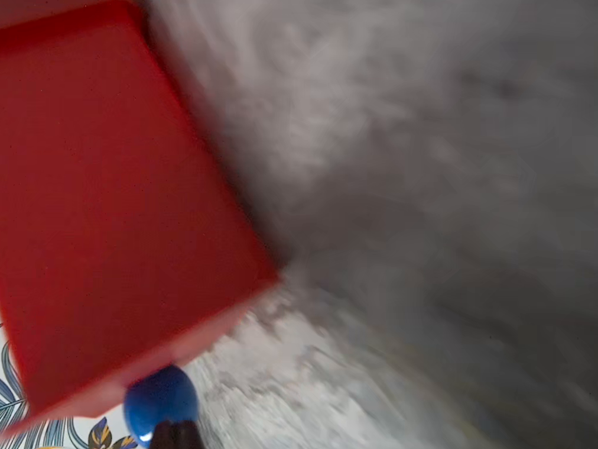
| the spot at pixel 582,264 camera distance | 5.1 centimetres |
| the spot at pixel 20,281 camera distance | 7.5 centimetres |
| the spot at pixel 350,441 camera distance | 11.0 centimetres |
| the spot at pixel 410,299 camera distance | 7.2 centimetres |
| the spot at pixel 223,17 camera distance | 8.3 centimetres |
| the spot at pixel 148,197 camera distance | 9.1 centimetres |
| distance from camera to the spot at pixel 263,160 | 9.2 centimetres |
